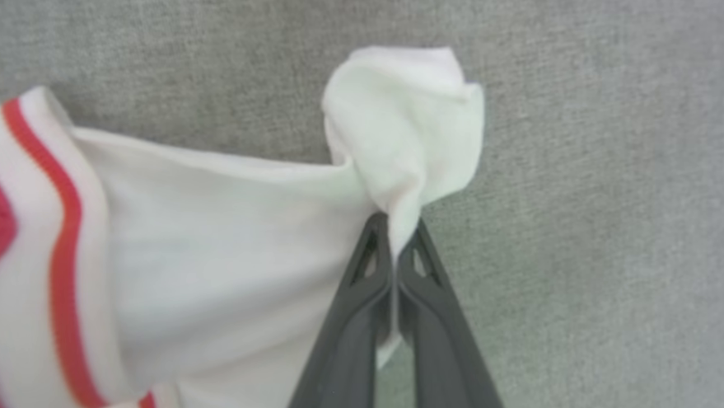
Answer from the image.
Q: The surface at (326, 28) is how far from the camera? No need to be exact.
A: 11 centimeters
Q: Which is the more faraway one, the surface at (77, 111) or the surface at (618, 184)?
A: The surface at (618, 184)
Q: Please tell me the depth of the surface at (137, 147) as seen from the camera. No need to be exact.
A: 10 centimeters
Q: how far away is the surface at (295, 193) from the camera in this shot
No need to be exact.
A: 11 centimeters
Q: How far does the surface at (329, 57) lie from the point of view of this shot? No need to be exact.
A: 11 centimeters
